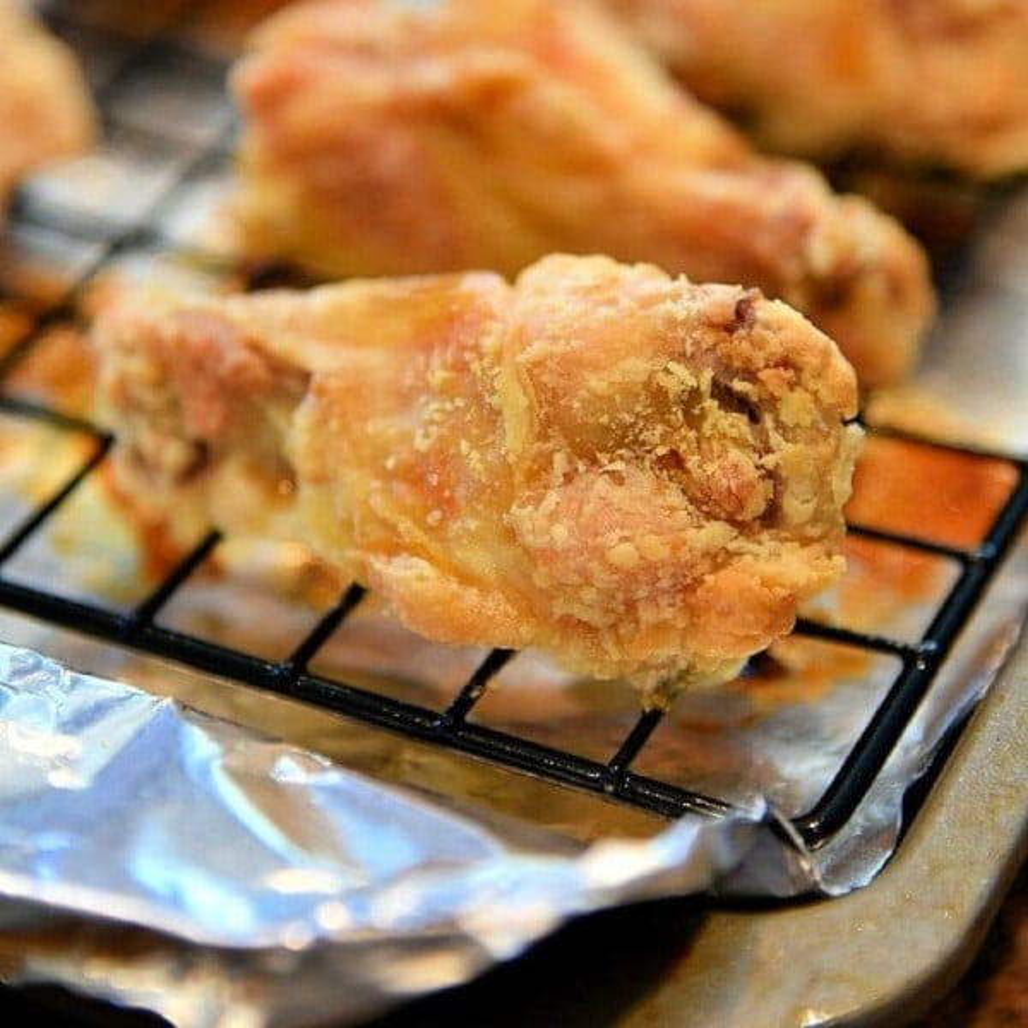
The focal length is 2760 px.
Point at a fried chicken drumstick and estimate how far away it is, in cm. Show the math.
Location: (511, 451)
Endpoints: (100, 384), (840, 502)
Apparent size = √((840 − 100)² + (502 − 384)²) = 749 px
True size ≈ 8.7 cm
Distance from the camera = focal length × true size / apparent size = 2760 × 8.7 / 749 = 32.1 cm
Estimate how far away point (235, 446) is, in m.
0.355
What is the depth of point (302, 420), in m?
0.341
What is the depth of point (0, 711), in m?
0.319
